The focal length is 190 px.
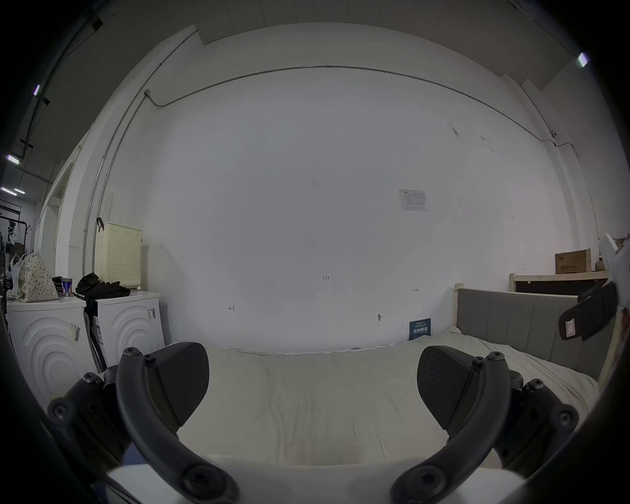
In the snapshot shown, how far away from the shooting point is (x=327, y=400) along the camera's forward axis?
552 millimetres

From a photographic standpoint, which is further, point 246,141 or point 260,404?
point 246,141

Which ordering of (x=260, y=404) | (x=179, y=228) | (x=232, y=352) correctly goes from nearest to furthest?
(x=260, y=404) → (x=232, y=352) → (x=179, y=228)

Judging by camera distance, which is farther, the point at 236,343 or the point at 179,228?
the point at 179,228

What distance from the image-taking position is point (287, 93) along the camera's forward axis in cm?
131.0

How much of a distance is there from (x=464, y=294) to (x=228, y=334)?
1624mm

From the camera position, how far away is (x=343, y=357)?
0.942 meters

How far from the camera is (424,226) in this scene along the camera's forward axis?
1.179m

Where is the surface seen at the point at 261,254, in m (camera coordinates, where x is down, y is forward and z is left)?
(0.012, 1.175, 0.350)

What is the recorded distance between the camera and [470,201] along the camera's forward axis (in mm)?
1187

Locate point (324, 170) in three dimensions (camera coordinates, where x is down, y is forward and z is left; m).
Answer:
(-0.576, 1.223, -0.065)

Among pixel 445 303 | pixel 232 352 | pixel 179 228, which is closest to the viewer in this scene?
pixel 232 352

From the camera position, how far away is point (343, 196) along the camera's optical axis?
3.952 feet

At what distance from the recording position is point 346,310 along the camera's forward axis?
113.3 centimetres

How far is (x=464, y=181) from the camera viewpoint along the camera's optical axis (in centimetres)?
120.5

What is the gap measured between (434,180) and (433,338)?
1.171 m

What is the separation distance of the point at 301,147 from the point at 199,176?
85.2 centimetres

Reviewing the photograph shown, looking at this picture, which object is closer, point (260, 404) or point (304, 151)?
point (260, 404)

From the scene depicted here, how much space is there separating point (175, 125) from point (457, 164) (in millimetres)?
2844

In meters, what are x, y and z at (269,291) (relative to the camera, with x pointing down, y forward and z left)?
(0.243, 1.152, 0.289)

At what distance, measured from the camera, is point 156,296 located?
1.019m

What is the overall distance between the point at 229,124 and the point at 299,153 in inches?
30.06

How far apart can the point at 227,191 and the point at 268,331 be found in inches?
40.06
